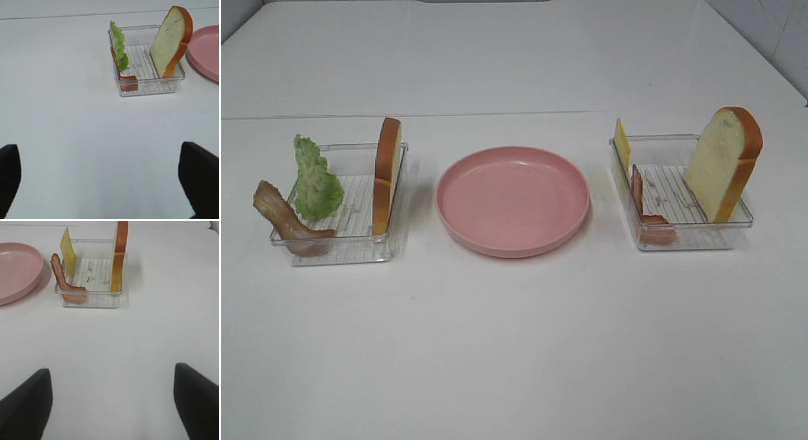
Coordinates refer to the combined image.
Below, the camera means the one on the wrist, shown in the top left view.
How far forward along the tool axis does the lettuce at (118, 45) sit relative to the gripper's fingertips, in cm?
38.3

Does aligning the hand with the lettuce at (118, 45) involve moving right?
Yep.

